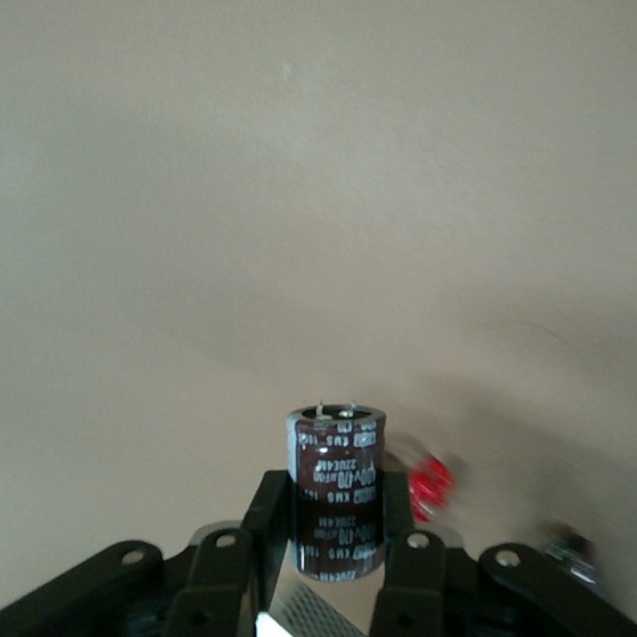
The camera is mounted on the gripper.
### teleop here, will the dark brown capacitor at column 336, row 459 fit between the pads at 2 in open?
yes

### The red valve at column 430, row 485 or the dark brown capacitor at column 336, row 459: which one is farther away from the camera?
the red valve

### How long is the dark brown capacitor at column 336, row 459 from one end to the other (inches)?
roughly 2.0 in

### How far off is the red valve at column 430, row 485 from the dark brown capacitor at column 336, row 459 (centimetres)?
roughly 13.6 cm

